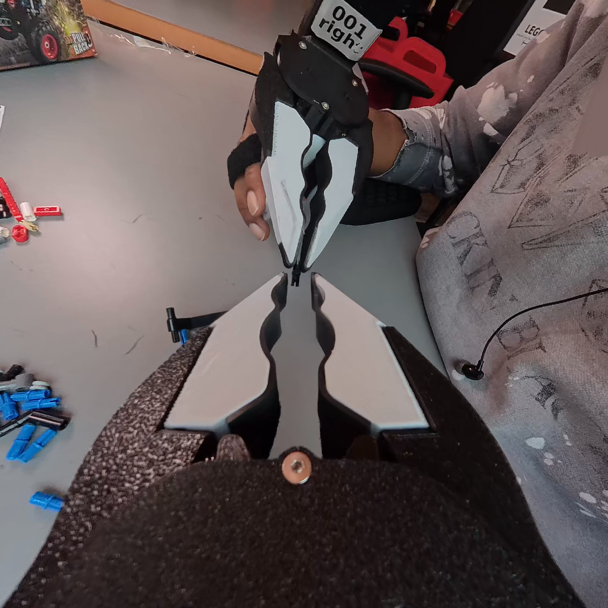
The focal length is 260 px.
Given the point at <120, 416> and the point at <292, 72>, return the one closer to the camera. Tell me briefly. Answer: Closer: the point at <120, 416>
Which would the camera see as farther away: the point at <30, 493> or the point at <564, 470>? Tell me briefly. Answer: The point at <564, 470> lies farther out.
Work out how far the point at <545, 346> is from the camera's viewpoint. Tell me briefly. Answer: I'd say 0.168 m.
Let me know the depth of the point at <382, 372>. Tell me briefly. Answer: Estimated at 0.078 m.
